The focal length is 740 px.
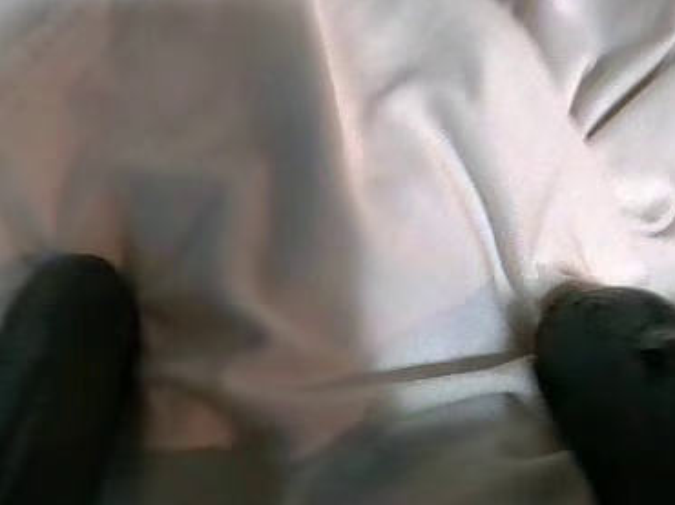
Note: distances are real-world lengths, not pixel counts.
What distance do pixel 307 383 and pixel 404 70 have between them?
0.152 feet

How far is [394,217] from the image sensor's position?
0.309ft

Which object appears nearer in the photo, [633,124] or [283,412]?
[283,412]

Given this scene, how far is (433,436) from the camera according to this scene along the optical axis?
8.7 cm

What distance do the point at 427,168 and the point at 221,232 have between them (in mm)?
28

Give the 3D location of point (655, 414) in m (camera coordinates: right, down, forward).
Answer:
(0.032, 0.017, 0.077)

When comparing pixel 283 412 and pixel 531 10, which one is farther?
pixel 531 10

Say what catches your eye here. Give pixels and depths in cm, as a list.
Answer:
- white garment (309, 164): 9.5 cm

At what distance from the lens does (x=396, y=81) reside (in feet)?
0.34

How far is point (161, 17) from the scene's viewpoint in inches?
4.41

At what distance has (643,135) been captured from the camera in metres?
0.12

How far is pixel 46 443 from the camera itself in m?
0.07

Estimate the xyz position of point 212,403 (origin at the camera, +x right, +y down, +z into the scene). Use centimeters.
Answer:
(-1.5, 1.8, 8.9)

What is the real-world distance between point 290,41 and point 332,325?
1.62 inches

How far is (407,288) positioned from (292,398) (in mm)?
20

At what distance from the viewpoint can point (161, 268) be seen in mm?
97

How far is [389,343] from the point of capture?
0.09 meters
